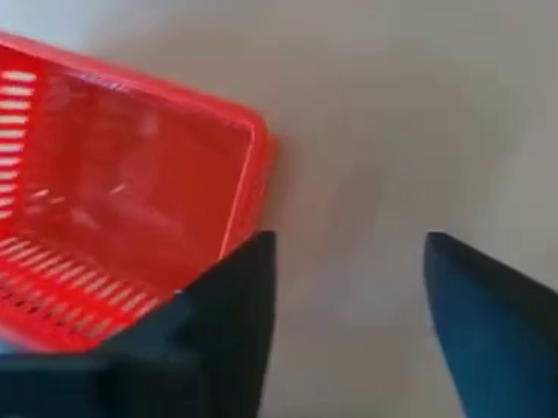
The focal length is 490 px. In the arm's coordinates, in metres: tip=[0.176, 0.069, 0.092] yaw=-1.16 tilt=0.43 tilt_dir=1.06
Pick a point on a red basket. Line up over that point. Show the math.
Red basket: at (82, 170)
Where the gripper would land: (398, 206)
Error right in the picture ≈ -0.165 m
Error up in the picture ≈ 0.016 m
Picture right, in the arm's axes = (cos(yaw), sin(yaw)) = (cos(-1.16), sin(-1.16)) = (0.399, -0.917)
Picture up, in the arm's axes = (-sin(yaw), cos(yaw)) = (0.917, 0.399)
Move = error right × picture right + error up × picture up = -0.165 × (0.399, -0.917) + 0.016 × (0.917, 0.399) = (-0.051, 0.158) m
Goal = tip + move = (0.176, 0.069) + (-0.051, 0.158) = (0.125, 0.227) m
Length of the move = √((-0.051)² + 0.158²) = 0.166 m
Lined up to begin with (within 0.02 m)? 0.166 ≥ 0.02, so no
